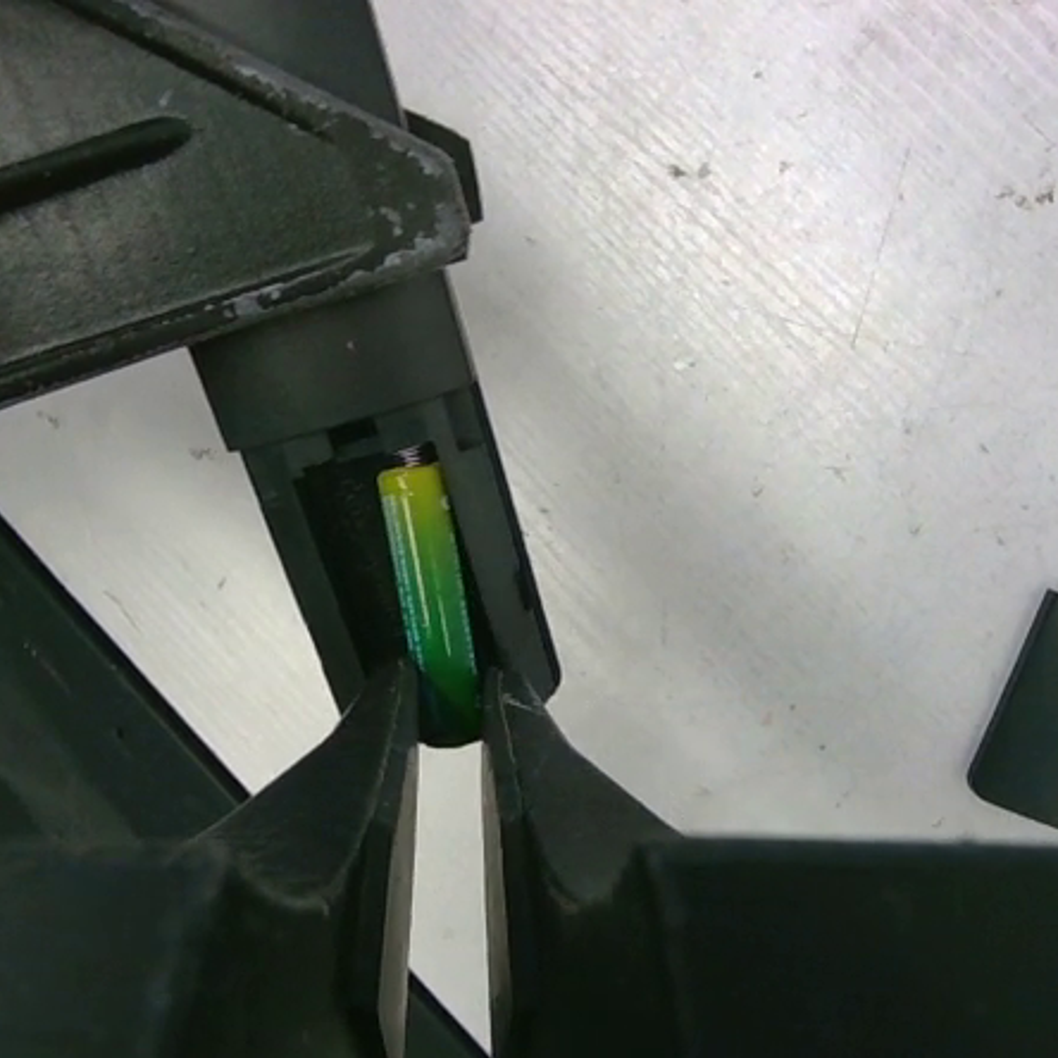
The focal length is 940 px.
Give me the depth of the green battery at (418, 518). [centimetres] 13.8 centimetres
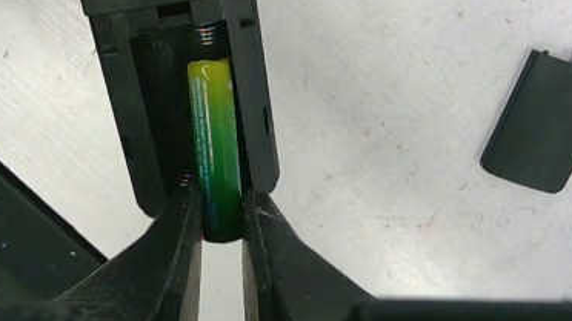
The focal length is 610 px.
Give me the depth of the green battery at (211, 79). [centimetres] 13.7 centimetres
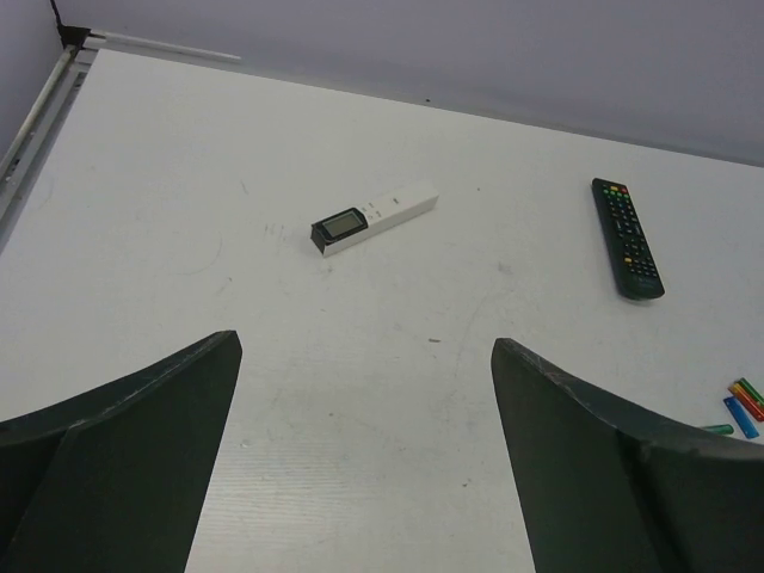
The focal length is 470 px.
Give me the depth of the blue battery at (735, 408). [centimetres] 48.3 centimetres
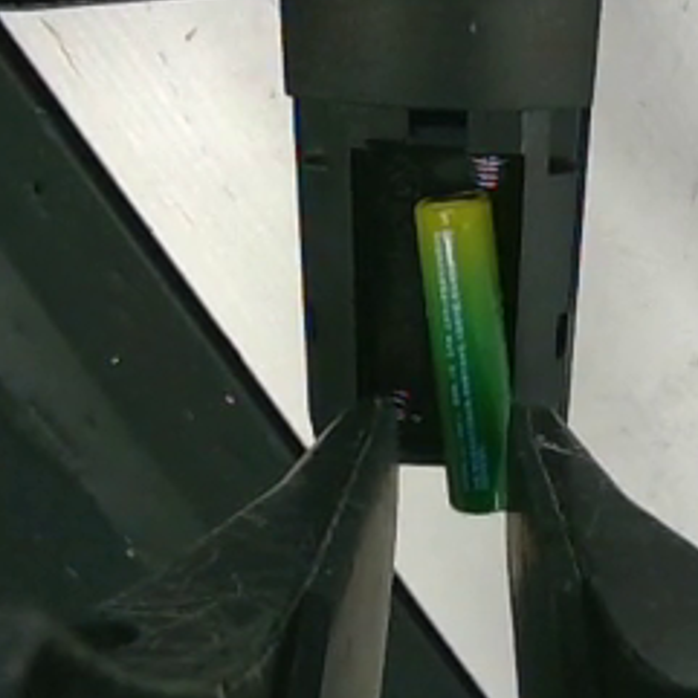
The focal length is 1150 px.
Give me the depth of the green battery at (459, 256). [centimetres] 14.5 centimetres
